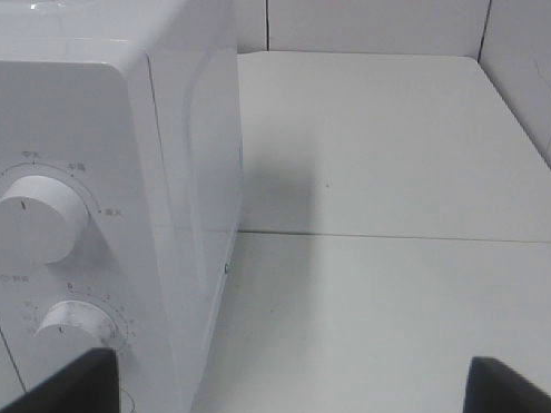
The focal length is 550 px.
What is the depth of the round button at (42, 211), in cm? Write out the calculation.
True span ≈ 3.8 cm
Edge pixels: (19, 253), (59, 182)
Span in pixels = √((59 − 19)² + (253 − 182)²) = 81 px
Distance from the camera = focal length × true span / span in pixels = 550 × 3.8 / 81 = 25.8 cm
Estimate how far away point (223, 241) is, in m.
0.463
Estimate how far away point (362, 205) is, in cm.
60.8
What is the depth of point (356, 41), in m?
0.959
